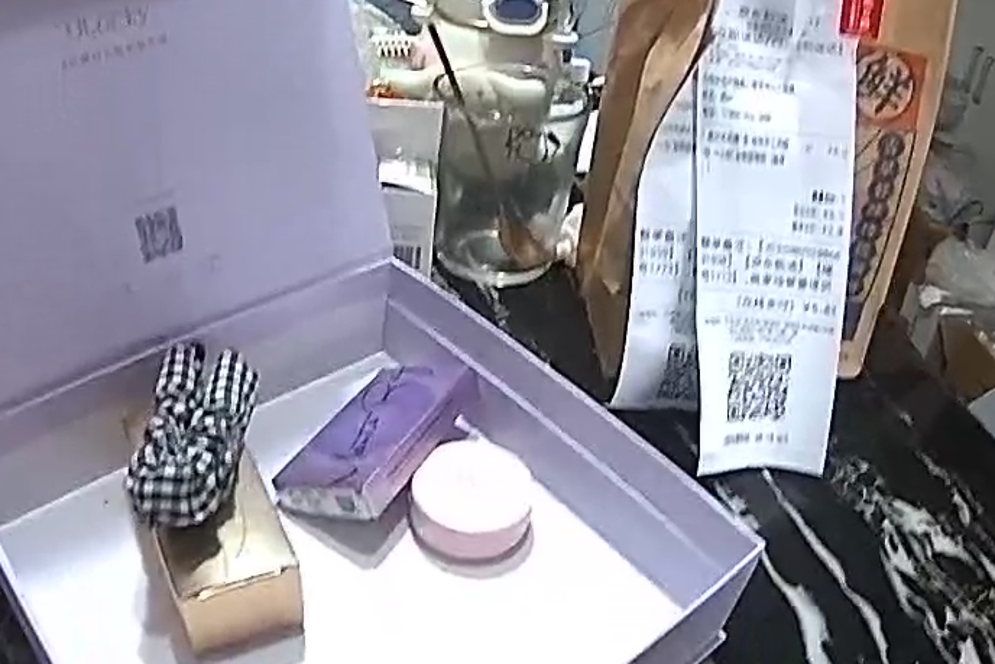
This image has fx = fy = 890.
### Starting at the middle of the photo, does the path to the small kraft carton at column 237, row 586 head towards or away from the left border?
towards

### In which direction, left or right, would the small kraft carton at column 237, row 586 travel across the frame if it were brought toward the middle?
right

### A person stands across from the camera looking straight at it. To that person, is the black-and-white gingham bow on the right or left side of the round pink compact?
right

### Tap the round pink compact on its left side, camera view. Does the round pink compact end up farther or closer, relative to the black-and-white gingham bow?
farther

